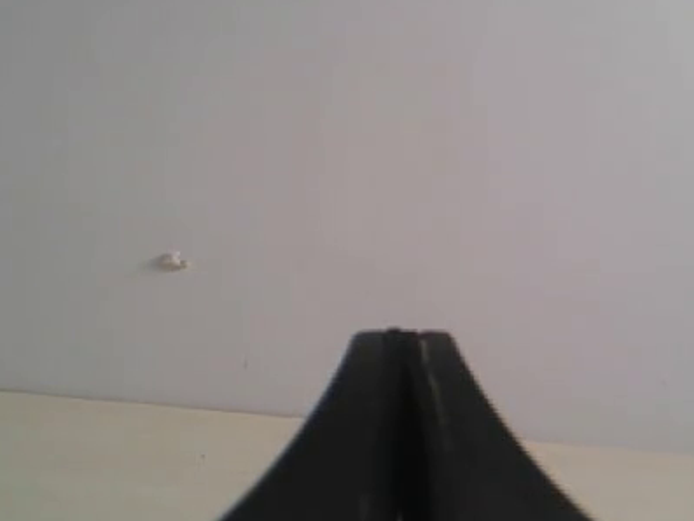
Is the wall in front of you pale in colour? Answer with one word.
Yes
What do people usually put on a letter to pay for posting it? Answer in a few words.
A postage stamp
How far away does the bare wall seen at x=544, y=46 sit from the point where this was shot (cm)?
69.5 cm.
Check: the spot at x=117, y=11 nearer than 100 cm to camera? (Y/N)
Y.
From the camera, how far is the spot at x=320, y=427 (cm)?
9.1 cm.
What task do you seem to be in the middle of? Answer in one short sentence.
No clear task is visible, as my gripper is just facing a mostly empty surface and a plain wall.
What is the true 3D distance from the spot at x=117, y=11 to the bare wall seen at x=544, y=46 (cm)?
33.8 cm.
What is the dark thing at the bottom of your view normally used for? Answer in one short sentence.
It looks like my gripper, which is used for grasping and holding objects.
